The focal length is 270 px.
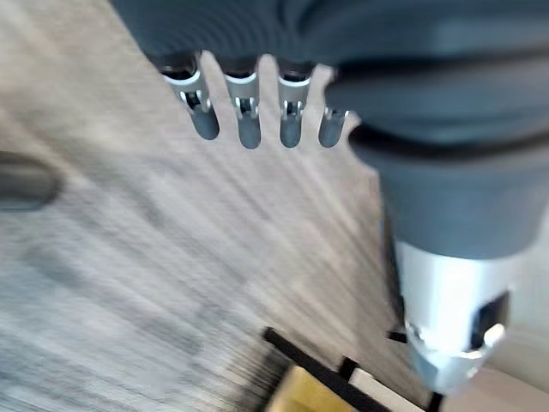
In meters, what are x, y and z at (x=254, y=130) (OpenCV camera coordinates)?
(-0.017, -0.061, 0.180)

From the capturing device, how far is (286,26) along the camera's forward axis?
62 mm

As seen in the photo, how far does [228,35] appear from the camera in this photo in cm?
7.0

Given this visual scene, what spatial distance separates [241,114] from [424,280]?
132mm

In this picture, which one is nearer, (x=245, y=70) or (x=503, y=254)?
(x=503, y=254)

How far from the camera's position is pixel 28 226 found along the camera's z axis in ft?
1.147

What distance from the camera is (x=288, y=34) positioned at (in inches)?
2.54

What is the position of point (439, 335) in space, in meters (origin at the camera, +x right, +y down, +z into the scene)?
(0.073, 0.052, 0.124)

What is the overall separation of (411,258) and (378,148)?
0.048 metres

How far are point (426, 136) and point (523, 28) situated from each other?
0.023 meters

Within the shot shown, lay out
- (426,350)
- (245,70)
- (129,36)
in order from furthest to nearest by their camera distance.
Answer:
(129,36) → (426,350) → (245,70)

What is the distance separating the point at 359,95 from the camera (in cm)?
6.6

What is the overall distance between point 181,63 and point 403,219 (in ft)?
0.316

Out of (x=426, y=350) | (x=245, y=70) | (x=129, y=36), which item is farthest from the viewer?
(x=129, y=36)

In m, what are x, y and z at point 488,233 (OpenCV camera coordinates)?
(0.060, 0.004, 0.077)

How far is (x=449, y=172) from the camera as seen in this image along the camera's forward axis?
0.214ft

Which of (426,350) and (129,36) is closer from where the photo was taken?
(426,350)

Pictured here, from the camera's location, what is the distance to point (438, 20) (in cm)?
4.7

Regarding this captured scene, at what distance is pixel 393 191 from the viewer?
0.268 feet

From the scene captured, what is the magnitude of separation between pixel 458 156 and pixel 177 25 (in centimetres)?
7.9

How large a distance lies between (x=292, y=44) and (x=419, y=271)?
87 mm

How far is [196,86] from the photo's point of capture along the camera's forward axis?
0.384 feet

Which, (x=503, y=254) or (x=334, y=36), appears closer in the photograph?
(x=334, y=36)
